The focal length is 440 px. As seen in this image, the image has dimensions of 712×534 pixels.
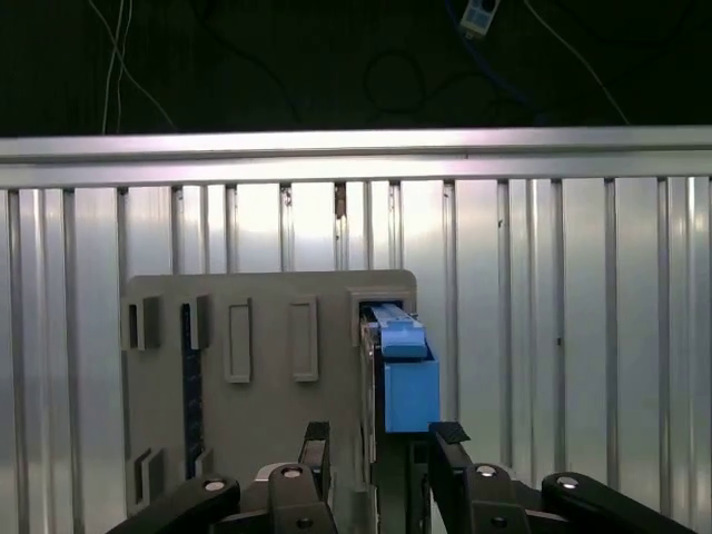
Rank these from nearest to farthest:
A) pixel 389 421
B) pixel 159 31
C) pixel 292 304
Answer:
pixel 389 421 < pixel 292 304 < pixel 159 31

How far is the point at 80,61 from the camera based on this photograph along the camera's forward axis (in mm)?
1153

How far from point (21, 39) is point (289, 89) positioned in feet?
2.35

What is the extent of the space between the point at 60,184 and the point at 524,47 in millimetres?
1195

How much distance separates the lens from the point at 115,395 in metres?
0.32

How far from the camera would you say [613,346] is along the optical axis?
32.7cm

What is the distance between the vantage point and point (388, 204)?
325 millimetres

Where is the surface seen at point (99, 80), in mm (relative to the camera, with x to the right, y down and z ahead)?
(-670, -505, 1154)

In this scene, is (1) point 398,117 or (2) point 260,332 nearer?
(2) point 260,332

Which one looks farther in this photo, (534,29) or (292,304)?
(534,29)

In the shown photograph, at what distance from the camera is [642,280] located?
32.6 cm

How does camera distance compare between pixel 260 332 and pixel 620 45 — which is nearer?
pixel 260 332

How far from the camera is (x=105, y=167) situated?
0.32 m

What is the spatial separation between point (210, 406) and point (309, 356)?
81 mm

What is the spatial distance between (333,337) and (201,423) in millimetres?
112

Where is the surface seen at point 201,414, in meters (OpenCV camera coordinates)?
(-0.108, 0.102, 0.314)

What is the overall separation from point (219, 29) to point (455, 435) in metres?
1.28

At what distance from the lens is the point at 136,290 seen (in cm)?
31.5

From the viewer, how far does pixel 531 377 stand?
32.7 centimetres

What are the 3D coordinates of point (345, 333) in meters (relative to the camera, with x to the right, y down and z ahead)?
(-0.005, 0.043, 0.313)

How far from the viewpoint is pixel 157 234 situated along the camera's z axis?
32.2 cm

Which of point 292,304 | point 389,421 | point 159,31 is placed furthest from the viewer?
point 159,31

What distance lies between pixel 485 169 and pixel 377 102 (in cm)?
91.4
